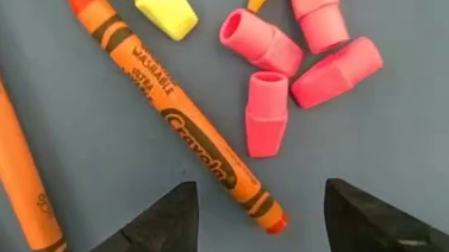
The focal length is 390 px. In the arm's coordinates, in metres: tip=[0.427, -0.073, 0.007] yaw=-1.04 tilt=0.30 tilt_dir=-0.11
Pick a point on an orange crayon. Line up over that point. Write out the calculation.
Orange crayon: at (166, 104)
Spot straight below the gripper: (259, 202)
Offset right in the picture ≈ -0.026 m
Offset up in the picture ≈ 0.029 m
Picture right, in the arm's axes = (cos(yaw), sin(yaw)) = (cos(-1.04), sin(-1.04)) = (0.506, -0.862)
Picture up, in the arm's axes = (-sin(yaw), cos(yaw)) = (0.862, 0.506)
Move = offset right × picture right + offset up × picture up = -0.026 × (0.506, -0.862) + 0.029 × (0.862, 0.506) = (0.012, 0.037) m
Goal = tip + move = (0.427, -0.073) + (0.012, 0.037) = (0.439, -0.036) m
Distance to move = √(0.012² + 0.037²) = 0.039 m
Lined up to begin with (within 0.02 m)? 0.039 ≥ 0.02, so no
